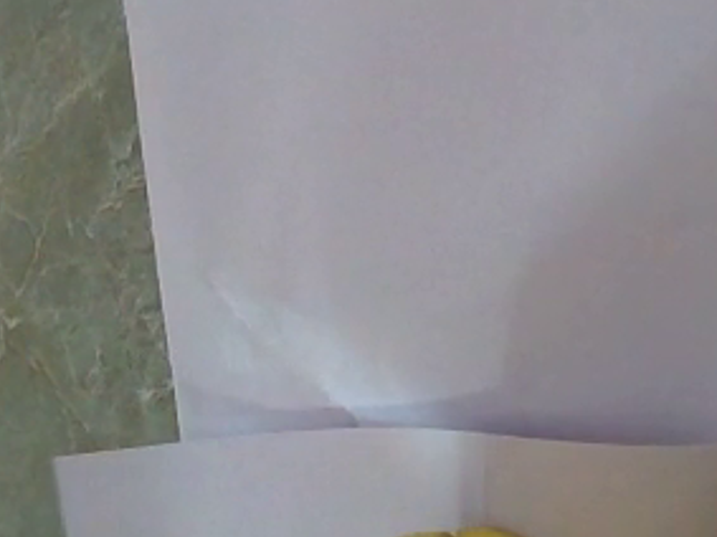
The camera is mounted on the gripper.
Which sits closer to the camera, the spot at pixel x=120, y=300 or the spot at pixel x=457, y=173, in this frame?
=> the spot at pixel x=457, y=173
Which sits closer to the camera, the spot at pixel x=355, y=322 or the spot at pixel x=680, y=56, in this frame?
=> the spot at pixel x=680, y=56
Which sits closer to the camera, the spot at pixel x=487, y=500 or the spot at pixel x=186, y=350, in this frame?
=> the spot at pixel x=487, y=500
Can you measure the spot at pixel x=680, y=56 to the spot at pixel x=355, y=322 in centimeters?
=> roughly 5.1 cm
What is the depth value of the spot at pixel x=487, y=373 in centimeters?
=> roughly 9.6 cm
